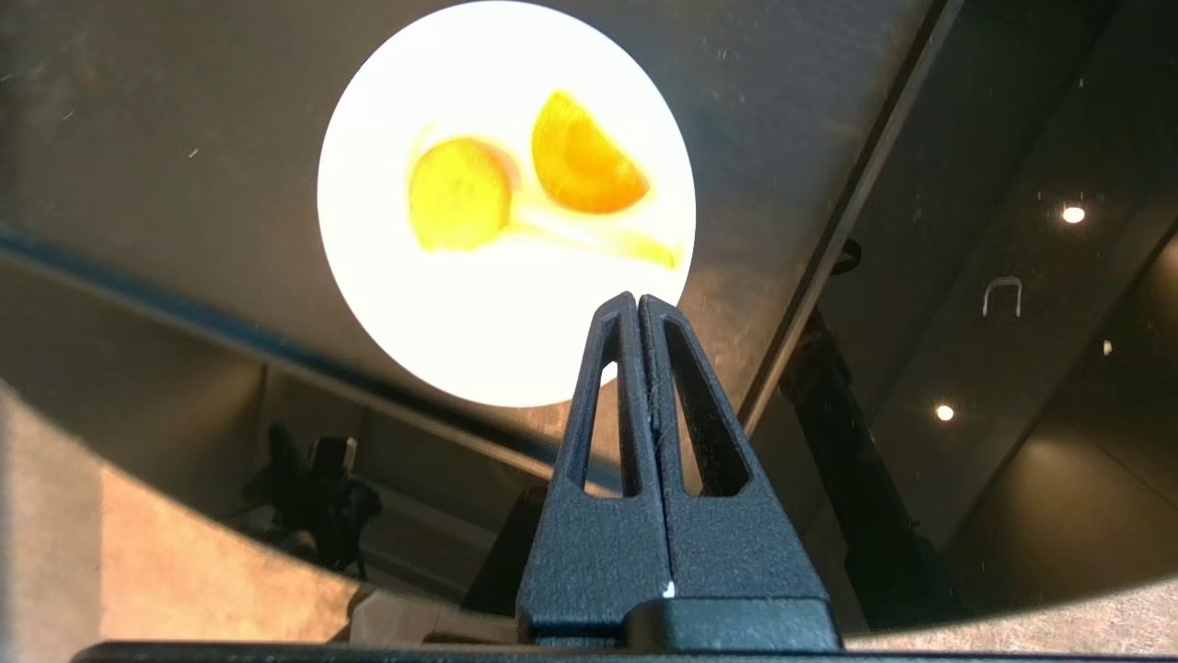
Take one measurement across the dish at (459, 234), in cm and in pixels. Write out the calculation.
Real size: about 11.8 cm
Opposite edges: (360, 322), (643, 73)
Apparent size = sqrt((643 - 360)^2 + (322 - 73)^2) = 377 px
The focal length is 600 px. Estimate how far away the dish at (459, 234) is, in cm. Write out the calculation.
Depth = focal length * real size / apparent size = 600 * 11.8 / 377 = 18.8 cm
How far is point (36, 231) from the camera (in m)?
0.283
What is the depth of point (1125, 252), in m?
0.198
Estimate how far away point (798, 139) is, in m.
0.203
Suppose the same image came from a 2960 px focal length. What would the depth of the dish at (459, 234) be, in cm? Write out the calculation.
Depth = focal length * real size / apparent size = 2960 * 11.8 / 377 = 92.6 cm
